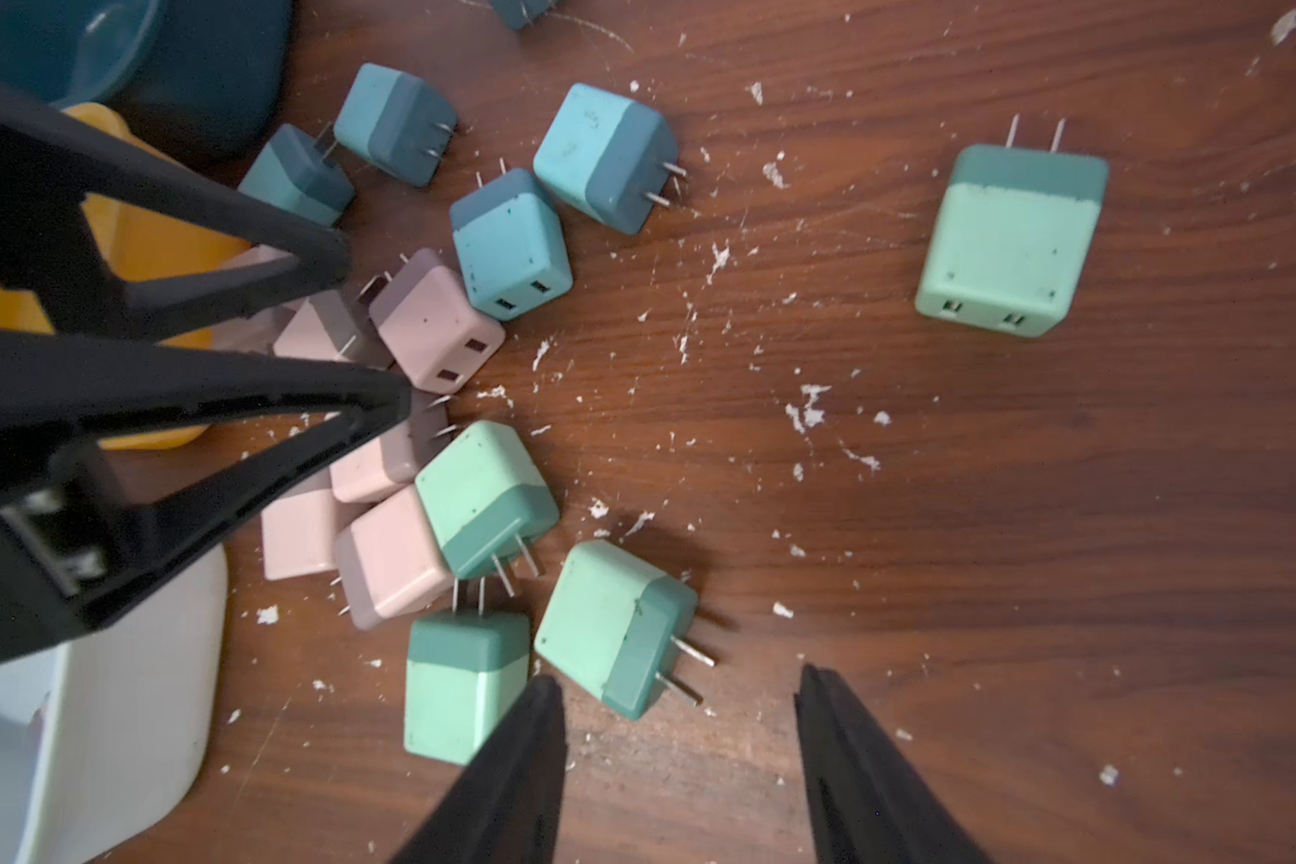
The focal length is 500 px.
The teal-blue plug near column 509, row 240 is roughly 2 inches across.
